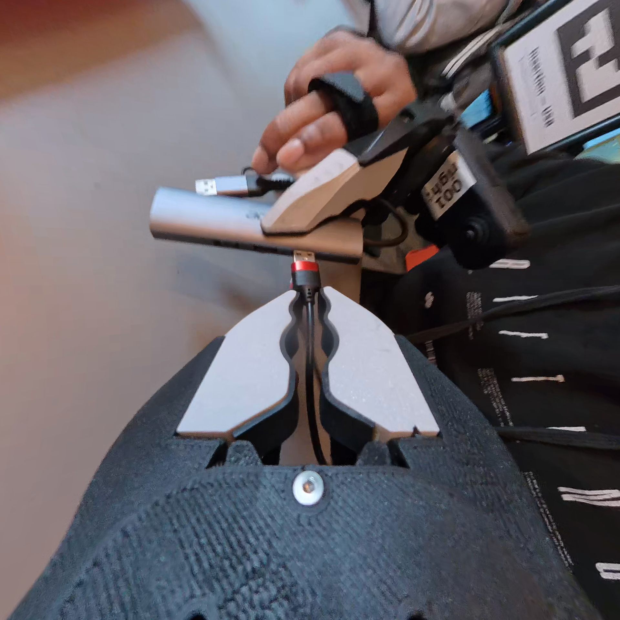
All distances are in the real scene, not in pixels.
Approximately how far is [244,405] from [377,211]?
0.17m

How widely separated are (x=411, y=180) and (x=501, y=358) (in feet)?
0.60

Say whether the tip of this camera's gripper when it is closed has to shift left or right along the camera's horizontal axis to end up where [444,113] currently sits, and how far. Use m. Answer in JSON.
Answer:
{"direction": "right", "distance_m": 0.077}

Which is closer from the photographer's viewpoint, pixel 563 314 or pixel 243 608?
pixel 243 608

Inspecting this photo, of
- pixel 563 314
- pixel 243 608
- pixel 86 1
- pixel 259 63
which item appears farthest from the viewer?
pixel 259 63

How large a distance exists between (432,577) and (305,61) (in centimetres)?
23.2

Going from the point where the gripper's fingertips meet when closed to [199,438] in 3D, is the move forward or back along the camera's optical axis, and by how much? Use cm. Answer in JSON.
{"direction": "back", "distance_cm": 8.2}

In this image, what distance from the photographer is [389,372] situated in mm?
80

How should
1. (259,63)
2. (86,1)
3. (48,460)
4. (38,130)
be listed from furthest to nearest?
(259,63), (86,1), (38,130), (48,460)

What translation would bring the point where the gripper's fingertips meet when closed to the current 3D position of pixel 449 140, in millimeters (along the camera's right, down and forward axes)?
(89, -98, 21)

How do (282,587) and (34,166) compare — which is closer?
(282,587)

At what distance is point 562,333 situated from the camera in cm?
22.5

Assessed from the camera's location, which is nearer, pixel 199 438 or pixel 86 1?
pixel 199 438

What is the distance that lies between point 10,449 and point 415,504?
17.0 centimetres

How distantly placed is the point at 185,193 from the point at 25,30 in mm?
143

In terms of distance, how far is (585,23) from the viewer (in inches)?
17.04

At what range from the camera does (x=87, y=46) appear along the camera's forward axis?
0.17 meters

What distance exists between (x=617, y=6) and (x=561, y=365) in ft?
2.04

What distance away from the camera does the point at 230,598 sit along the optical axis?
38mm

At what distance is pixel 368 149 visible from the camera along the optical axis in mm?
128

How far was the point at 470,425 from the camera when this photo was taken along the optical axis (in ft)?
0.21

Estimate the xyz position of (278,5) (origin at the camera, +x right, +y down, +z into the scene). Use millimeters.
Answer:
(-40, -380, 325)

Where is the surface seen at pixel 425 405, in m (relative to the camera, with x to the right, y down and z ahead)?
(0.031, 0.026, 0.070)

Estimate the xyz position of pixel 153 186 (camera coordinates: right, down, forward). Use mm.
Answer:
(-109, -86, 181)

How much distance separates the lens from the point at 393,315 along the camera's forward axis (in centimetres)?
31.9

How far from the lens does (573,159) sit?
297 millimetres

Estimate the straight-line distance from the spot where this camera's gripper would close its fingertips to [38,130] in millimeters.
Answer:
176
